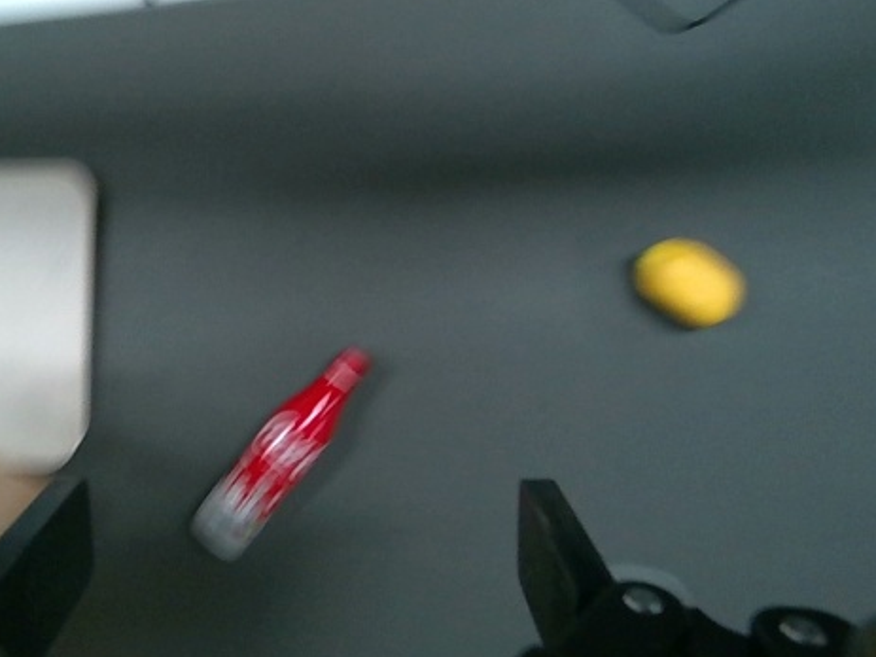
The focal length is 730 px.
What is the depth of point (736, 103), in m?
0.635
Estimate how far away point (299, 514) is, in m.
0.628
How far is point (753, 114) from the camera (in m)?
0.633
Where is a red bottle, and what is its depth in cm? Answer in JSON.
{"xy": [297, 432], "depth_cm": 58.4}
